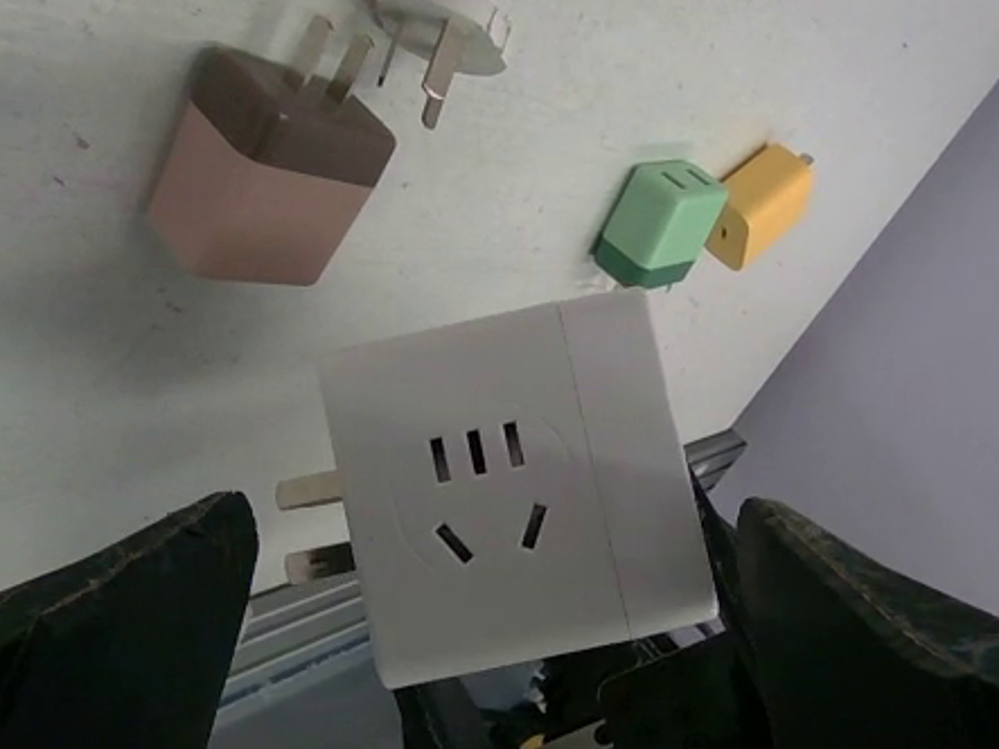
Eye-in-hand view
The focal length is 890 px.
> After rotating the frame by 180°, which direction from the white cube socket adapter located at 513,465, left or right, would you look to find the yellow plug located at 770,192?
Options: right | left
left
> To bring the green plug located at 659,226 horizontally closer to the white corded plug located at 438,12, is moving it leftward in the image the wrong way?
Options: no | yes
no
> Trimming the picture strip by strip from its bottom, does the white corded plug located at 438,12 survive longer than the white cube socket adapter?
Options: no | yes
yes
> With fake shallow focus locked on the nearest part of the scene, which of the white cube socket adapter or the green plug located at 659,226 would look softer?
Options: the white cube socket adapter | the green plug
the green plug
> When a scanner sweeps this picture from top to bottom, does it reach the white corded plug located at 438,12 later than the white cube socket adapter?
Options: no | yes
no
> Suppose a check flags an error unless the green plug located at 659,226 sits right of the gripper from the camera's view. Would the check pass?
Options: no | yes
yes
